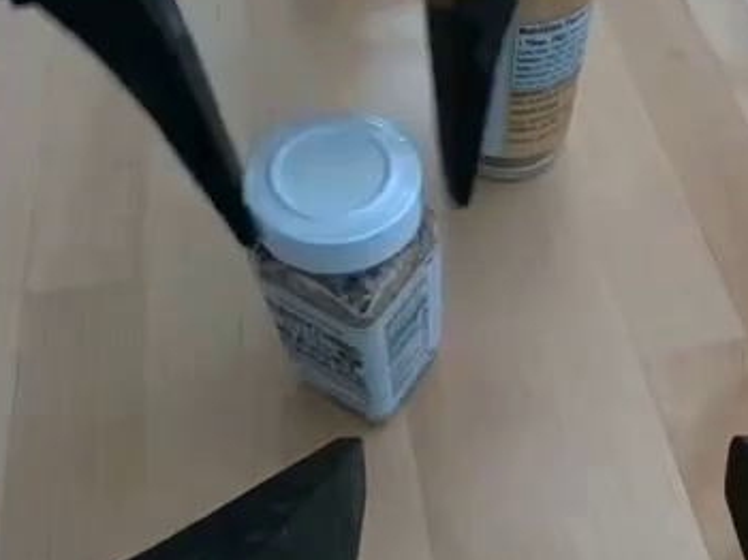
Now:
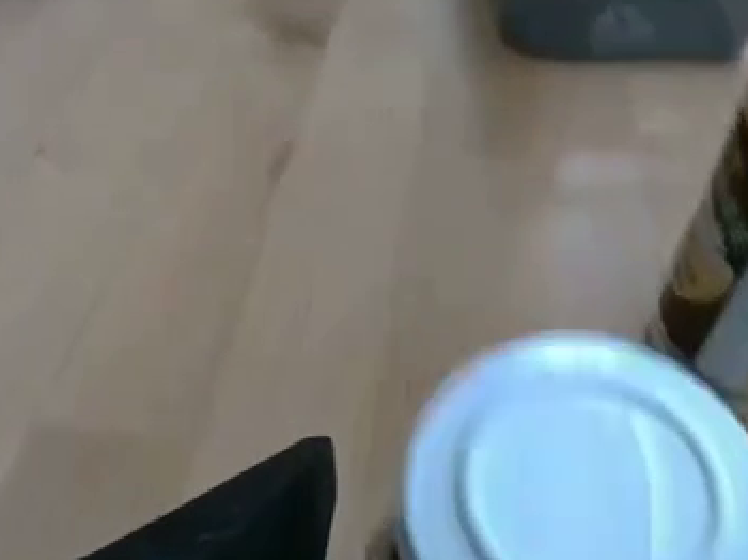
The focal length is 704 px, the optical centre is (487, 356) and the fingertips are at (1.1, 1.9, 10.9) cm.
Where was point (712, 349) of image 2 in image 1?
[486, 137]
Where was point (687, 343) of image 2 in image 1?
[463, 135]
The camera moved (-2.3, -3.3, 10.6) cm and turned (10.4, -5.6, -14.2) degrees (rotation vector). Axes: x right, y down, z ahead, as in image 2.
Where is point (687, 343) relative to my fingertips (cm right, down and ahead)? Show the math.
In image 1: (463, 135)
Lens distortion: small
Corrected for the turn = (463, 135) rotated by (-10.4, 5.6, 14.2) degrees = (569, 277)
Disparity in x = 569 − 687 = -118 px
Pixels from centre = 569 − 487 = 82 px
Depth = (focal length × move right − pixels from centre × move ahead) / disparity = (704 × (-2.3) − 82 × 10.6) / (-118) = (-1619.2 − 869.2) / (-118) = -2488.4 / (-118) = 21.1 cm
Right of the camera = (x − centre x) × depth / focal length = (687 − 487) × 21.1 / 704 = 6.0 cm
Down from the camera = (y − centre y) × depth / focal length = (343 − 356) × 21.1 / 704 = -0.4 cm
Offset = (right, down, depth) − fingertips = (6.0, -0.4, 21.1) − (1.1, 1.9, 10.9) = (4.9, -2.3, 10.2) cm
Between the fingers? no
